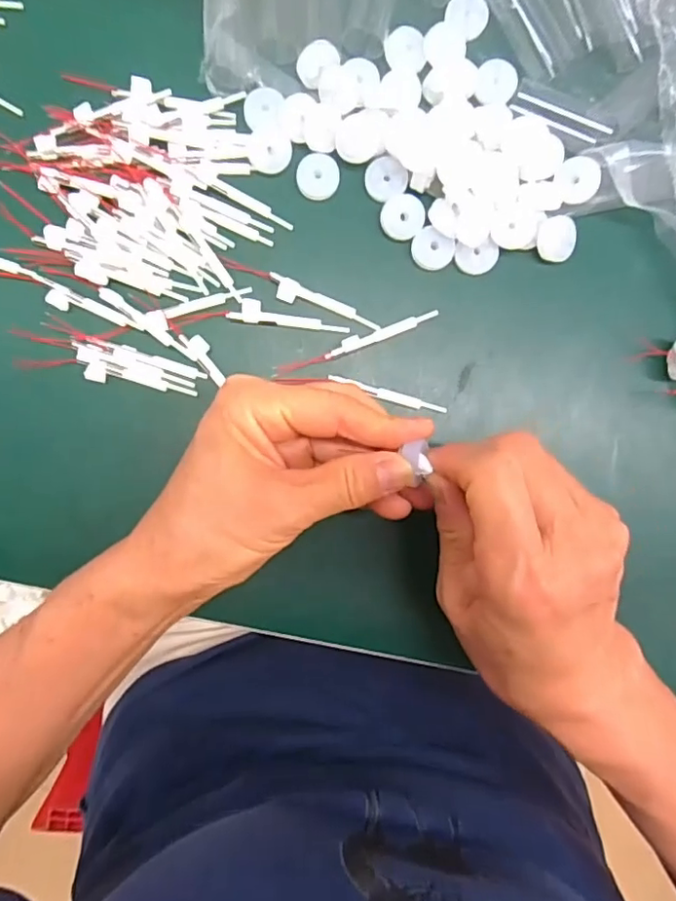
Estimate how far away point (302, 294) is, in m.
0.28
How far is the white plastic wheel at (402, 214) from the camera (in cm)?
28.1
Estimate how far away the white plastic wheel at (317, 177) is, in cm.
28.0
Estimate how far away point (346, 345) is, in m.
0.28
